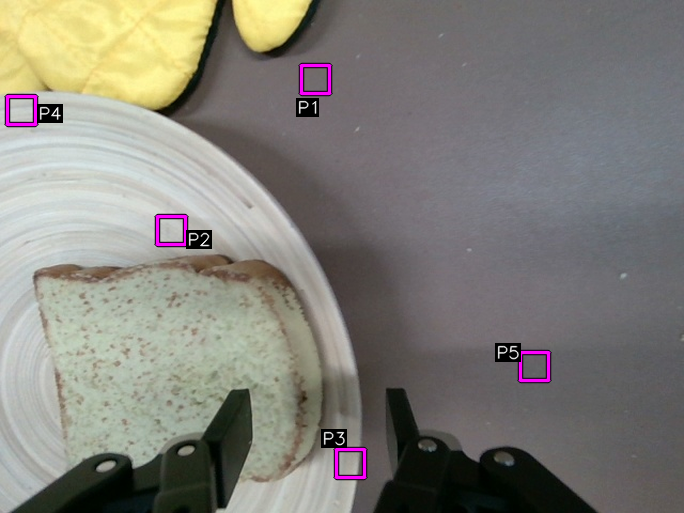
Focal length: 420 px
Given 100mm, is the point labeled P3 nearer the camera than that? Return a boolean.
False
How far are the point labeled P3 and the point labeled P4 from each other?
223mm.
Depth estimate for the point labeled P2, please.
207mm.
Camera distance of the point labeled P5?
206mm.
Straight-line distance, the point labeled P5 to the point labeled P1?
182mm.
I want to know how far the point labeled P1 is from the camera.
209mm.
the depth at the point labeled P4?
191mm.
